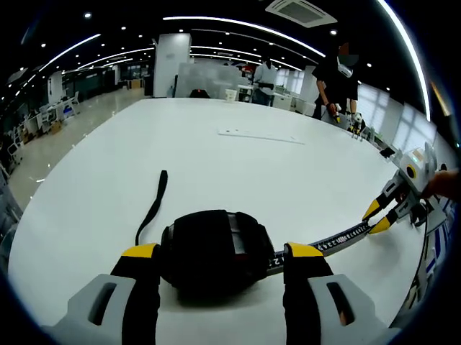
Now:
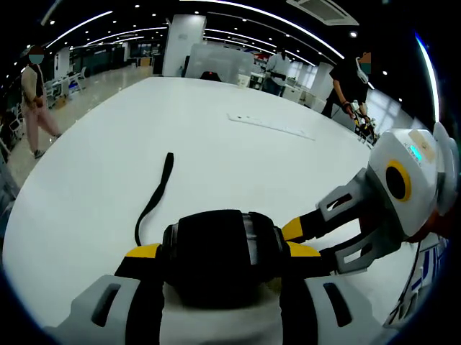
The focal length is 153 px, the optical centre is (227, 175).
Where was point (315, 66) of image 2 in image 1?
[301, 71]
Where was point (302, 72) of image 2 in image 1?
[290, 78]
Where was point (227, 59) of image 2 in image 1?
[214, 75]
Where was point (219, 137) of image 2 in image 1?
[210, 152]
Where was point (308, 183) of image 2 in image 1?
[300, 186]
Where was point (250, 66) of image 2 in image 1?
[237, 79]
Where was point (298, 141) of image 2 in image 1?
[288, 147]
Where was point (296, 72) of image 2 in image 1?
[284, 79]
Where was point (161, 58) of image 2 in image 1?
[151, 79]
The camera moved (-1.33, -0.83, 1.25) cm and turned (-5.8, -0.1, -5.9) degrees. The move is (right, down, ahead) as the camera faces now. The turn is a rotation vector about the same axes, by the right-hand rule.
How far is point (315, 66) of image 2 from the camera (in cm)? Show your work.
In image 1: (301, 71)
Lens distortion: too large to triangulate
Depth ≈ 414.6 cm
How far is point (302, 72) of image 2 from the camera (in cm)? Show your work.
In image 1: (290, 78)
Lens distortion: too large to triangulate
Depth ≈ 462.4 cm
